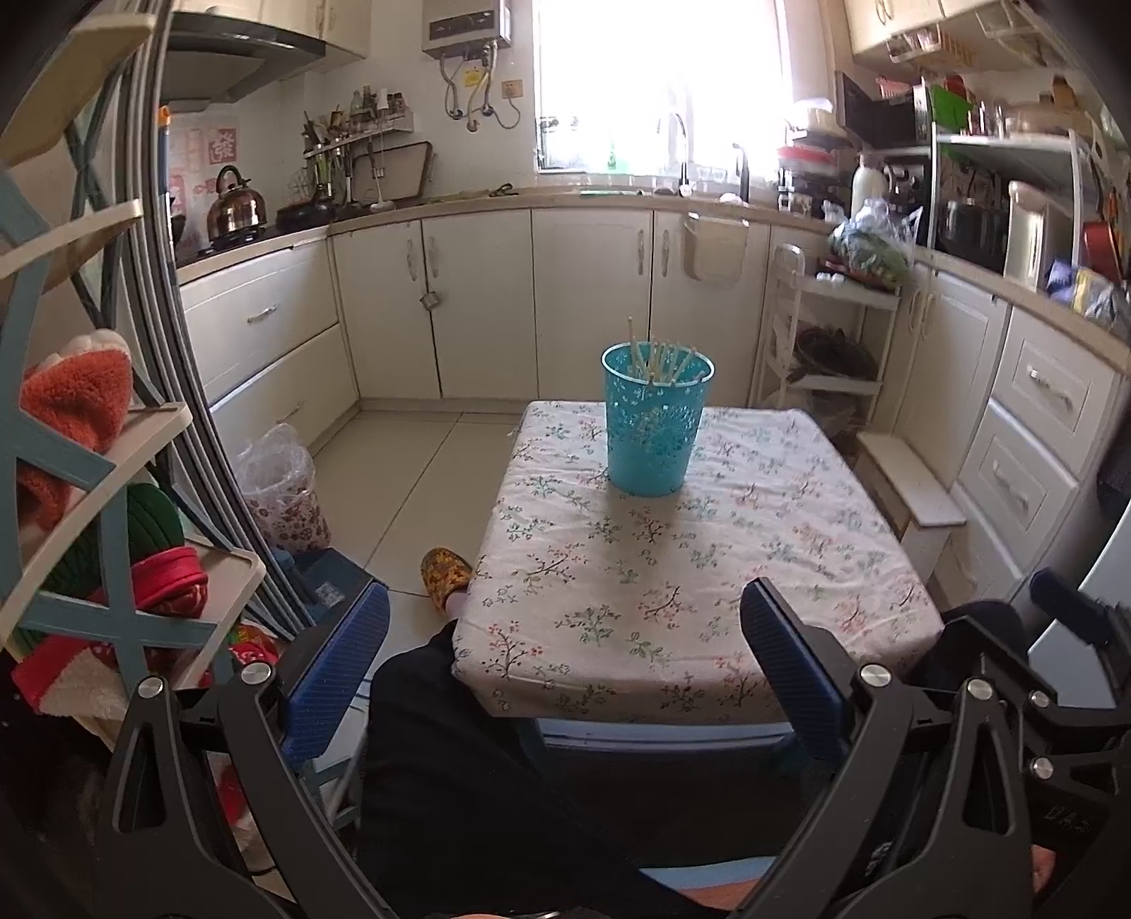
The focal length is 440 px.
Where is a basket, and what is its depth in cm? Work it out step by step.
Location: (649, 419)
Endpoints: (606, 416), (697, 429)
Apparent span = sqrt((697 - 606)^2 + (429 - 416)^2) = 92 px
Actual span: about 10.7 cm
Depth = focal length * actual span / apparent span = 440 * 10.7 / 92 = 51.2 cm
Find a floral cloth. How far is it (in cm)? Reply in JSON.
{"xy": [602, 607], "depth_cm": 39.0}
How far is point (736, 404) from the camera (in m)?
1.451
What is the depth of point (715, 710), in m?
0.317
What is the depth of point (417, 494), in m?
1.247
